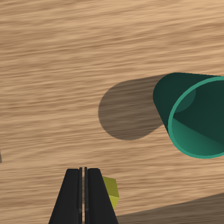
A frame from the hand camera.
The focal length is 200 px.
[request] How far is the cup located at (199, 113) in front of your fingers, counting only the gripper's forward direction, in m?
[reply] Roughly 0.121 metres ahead of the tips.
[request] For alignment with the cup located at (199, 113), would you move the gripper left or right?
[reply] Looks like right.
